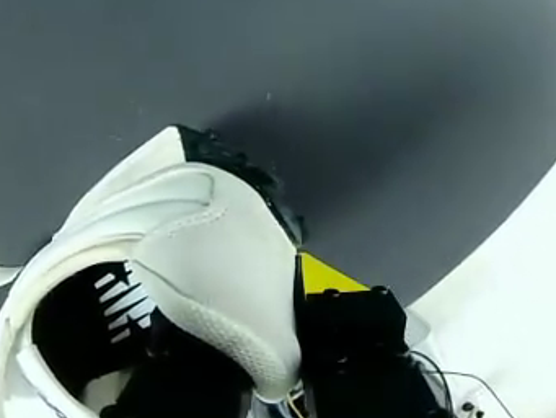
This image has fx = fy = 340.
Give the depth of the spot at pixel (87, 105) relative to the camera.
Its depth is about 0.206 metres.
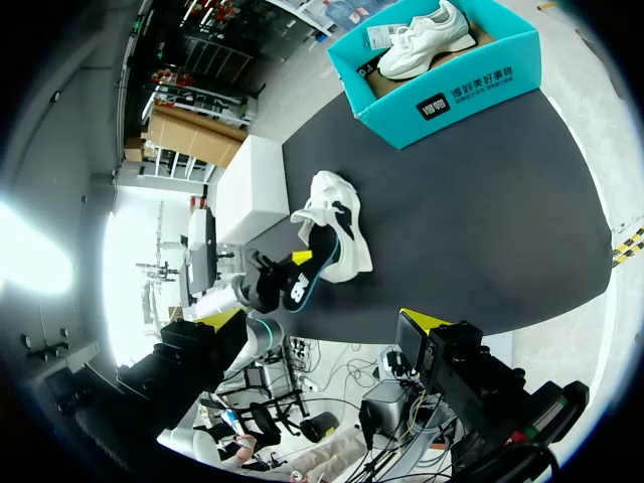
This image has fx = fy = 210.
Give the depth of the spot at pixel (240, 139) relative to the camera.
Its depth is about 3.097 metres.
